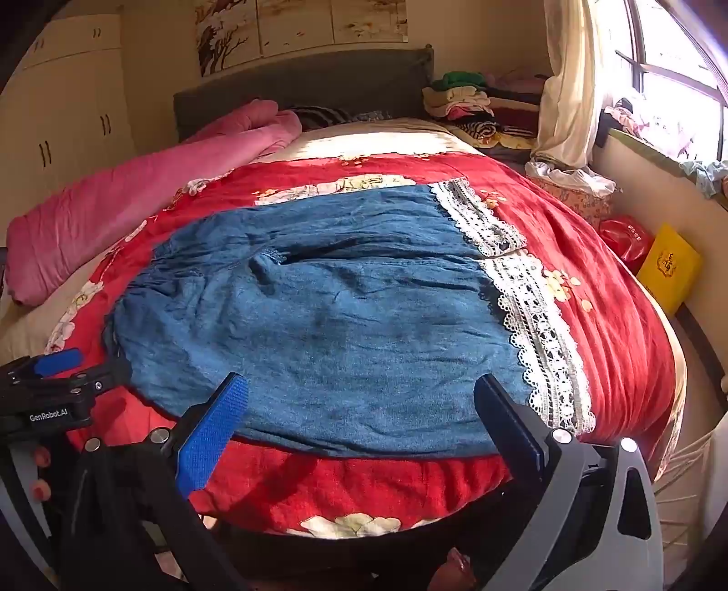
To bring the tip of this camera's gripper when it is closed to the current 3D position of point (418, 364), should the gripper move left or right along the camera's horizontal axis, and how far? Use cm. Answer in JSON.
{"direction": "right", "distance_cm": 4.0}

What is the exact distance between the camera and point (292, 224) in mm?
366

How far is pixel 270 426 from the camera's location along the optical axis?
16.0 cm

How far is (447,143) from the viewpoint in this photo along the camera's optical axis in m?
0.87

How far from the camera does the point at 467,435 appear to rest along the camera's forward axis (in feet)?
0.51

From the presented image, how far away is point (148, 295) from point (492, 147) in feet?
5.70

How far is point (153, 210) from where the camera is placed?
1.893ft

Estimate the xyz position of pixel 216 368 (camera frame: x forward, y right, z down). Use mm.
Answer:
(193, -113, 54)

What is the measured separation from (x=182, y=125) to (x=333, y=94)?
1.35 m

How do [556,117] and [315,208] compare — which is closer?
[315,208]

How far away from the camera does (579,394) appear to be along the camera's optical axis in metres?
0.16

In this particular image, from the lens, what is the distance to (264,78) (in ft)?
5.13

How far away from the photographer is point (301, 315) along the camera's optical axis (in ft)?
0.77

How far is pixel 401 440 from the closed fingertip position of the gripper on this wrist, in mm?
64

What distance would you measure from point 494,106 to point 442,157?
124.0 cm

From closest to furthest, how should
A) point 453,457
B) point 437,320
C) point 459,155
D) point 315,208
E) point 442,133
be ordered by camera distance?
point 453,457 < point 437,320 < point 315,208 < point 459,155 < point 442,133

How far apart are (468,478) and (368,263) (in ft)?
0.70

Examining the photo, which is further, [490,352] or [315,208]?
[315,208]

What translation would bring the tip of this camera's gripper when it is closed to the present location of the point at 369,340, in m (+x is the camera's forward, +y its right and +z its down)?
(0.084, 0.005, -0.005)

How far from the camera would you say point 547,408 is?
158 mm

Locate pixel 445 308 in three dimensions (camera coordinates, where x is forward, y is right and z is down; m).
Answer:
(0.233, 0.072, 0.008)

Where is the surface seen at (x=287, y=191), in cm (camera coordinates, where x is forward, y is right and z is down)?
(49.3, -14.1, -20.7)

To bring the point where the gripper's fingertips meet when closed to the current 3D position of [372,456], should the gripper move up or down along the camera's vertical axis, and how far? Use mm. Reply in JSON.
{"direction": "down", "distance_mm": 64}

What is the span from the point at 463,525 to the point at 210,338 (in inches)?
10.52

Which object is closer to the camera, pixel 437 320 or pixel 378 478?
pixel 378 478

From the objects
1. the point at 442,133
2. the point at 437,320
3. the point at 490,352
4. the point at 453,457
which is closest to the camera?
the point at 453,457

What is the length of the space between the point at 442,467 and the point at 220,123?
5.436 feet
